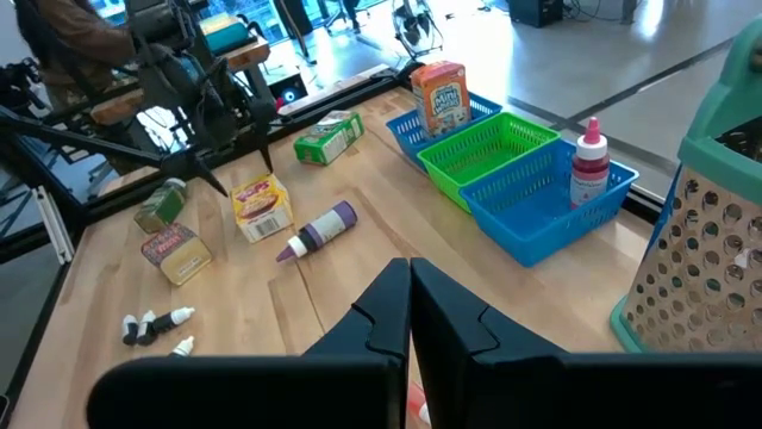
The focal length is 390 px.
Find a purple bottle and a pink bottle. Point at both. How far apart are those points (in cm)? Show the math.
Purple bottle: pixel (337, 219), depth ≈ 51.6 cm
Pink bottle: pixel (591, 161), depth ≈ 38.4 cm
Gap in the image plane ≈ 27.3 cm
Depth gap = 51.6 - 38.4 = 13.2 cm
Total distance = √(gap in the image plane² + depth gap²) = √(27.3² + 13.2²) = 30.3 cm
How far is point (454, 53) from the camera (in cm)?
331.4
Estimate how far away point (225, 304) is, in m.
0.49
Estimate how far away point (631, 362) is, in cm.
3.5
